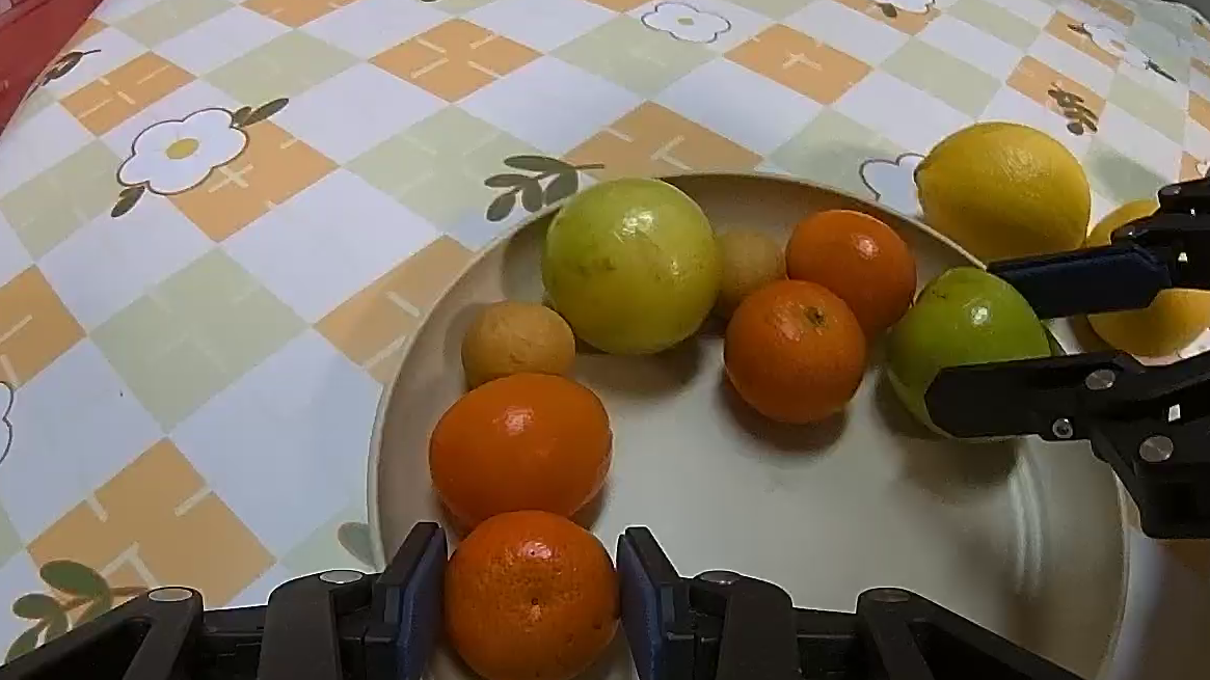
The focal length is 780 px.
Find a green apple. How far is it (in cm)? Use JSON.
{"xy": [632, 261], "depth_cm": 19.1}
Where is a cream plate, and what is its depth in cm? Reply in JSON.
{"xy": [1006, 532], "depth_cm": 18.3}
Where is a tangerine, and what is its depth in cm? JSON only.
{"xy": [528, 583], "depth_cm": 13.8}
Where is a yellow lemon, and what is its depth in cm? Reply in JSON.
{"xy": [1006, 190], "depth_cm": 21.4}
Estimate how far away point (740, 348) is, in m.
0.19
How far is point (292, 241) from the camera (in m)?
0.26
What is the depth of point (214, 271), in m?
0.25
